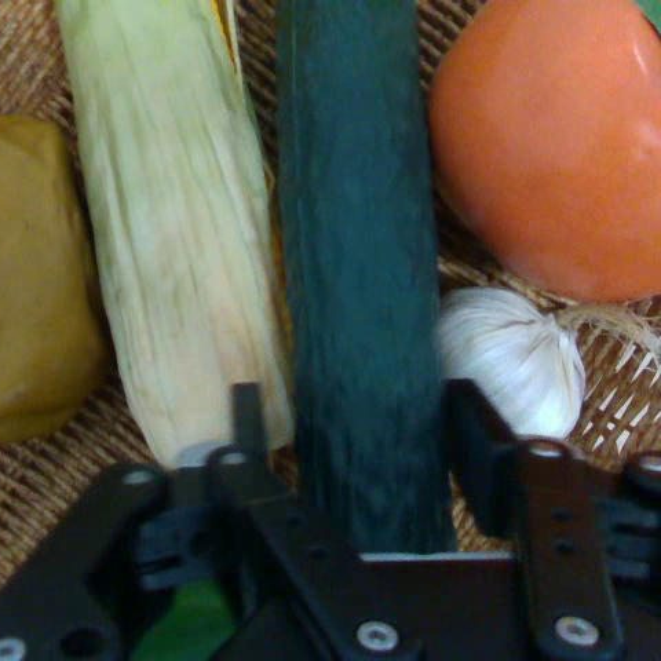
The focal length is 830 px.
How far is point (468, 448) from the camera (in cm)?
17.3
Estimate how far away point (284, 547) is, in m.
0.11
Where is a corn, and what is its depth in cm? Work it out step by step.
Location: (172, 234)
Edges: (94, 237), (269, 209)
Span in the image = √((269 − 94)² + (237 − 209)²) = 177 px
Actual span ≈ 4.7 cm
Depth = focal length × actual span ÷ span in the image = 830 × 4.7 ÷ 177 = 22.0 cm
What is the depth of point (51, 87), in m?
0.26
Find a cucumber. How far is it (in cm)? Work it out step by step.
Location: (358, 248)
Edges: (286, 281), (437, 271)
Span in the image = √((437 − 286)² + (281 − 271)²) = 151 px
Actual span ≈ 3.6 cm
Depth = focal length × actual span ÷ span in the image = 830 × 3.6 ÷ 151 = 19.8 cm
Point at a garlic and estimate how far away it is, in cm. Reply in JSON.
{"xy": [510, 358], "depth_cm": 21.2}
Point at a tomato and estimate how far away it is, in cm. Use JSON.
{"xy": [551, 138], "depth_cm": 18.9}
